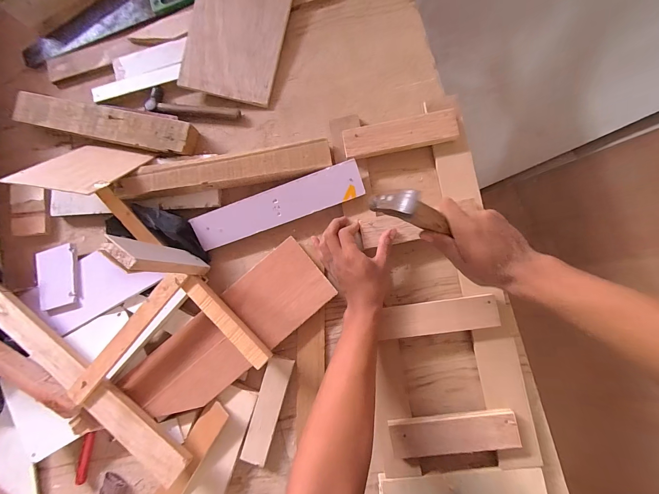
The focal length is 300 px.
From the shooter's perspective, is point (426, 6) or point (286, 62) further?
point (426, 6)

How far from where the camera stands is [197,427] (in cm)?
50.7

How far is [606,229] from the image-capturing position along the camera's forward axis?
2.655 ft

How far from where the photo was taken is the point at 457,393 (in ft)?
1.587

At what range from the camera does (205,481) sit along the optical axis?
1.628ft

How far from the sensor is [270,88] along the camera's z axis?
55.4cm

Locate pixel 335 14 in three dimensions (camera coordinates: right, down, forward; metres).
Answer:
(0.011, -0.448, 0.569)

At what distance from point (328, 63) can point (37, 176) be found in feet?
1.741

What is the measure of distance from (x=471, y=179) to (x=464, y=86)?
726mm

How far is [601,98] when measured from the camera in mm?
789

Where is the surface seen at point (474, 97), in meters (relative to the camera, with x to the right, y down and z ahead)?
(0.496, -0.512, 1.013)

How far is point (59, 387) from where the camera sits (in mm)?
499

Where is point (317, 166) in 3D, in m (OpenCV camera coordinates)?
(-0.021, -0.137, 0.507)

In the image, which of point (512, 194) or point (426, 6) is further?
point (426, 6)

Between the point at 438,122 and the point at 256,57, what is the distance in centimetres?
35.9

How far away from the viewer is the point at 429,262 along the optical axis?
0.508 meters

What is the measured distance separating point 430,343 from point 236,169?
44.0cm

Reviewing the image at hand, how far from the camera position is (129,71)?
59.0 cm

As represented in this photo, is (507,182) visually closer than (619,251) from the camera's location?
No

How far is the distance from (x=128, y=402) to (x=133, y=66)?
2.067 ft

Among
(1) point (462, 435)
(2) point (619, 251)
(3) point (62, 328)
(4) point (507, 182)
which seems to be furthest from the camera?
(4) point (507, 182)

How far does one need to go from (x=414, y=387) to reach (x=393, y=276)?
18.5 centimetres

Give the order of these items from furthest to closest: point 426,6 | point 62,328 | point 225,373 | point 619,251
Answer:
point 426,6
point 619,251
point 62,328
point 225,373
